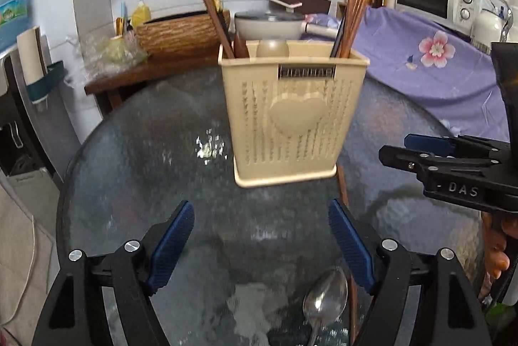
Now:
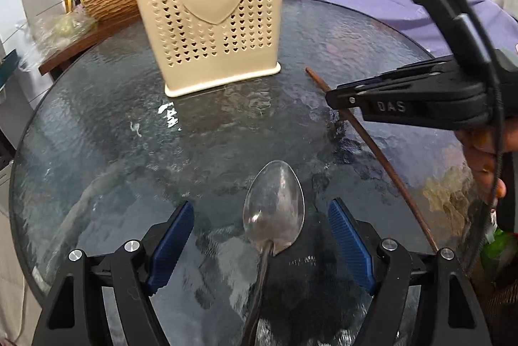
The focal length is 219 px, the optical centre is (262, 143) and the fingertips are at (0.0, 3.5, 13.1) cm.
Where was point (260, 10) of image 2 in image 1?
[332, 127]
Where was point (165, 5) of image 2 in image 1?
[255, 115]
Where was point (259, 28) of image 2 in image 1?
[328, 141]
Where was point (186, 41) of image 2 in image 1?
[265, 146]
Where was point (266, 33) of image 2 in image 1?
[332, 145]
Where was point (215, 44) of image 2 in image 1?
[289, 150]
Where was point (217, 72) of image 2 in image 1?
[285, 172]
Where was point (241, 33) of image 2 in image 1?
[312, 143]
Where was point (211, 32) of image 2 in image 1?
[288, 141]
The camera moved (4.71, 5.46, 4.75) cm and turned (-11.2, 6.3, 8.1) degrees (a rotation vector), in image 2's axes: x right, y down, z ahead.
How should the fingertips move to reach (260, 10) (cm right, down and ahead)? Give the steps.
In image 1: (332, 127)
Lens distortion: too large to triangulate
Depth ~ 17.9 cm
Right of the camera ~ -0.2 cm
Down from the camera ~ -12.4 cm
From the fingertips = (right, down, depth) - fingertips = (-0.2, -12.4, 17.9) - (0.0, 3.5, 13.1) = (-0.2, -15.9, 4.8) cm
Would closing now pinch that exact spot? no
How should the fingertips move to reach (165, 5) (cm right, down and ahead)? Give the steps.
In image 1: (255, 115)
Lens distortion: too large to triangulate
Depth ~ 14.6 cm
Right of the camera ~ -8.2 cm
Down from the camera ~ -11.6 cm
From the fingertips = (right, down, depth) - fingertips = (-8.2, -11.6, 14.6) - (0.0, 3.5, 13.1) = (-8.2, -15.1, 1.5) cm
Would closing now pinch that exact spot? no
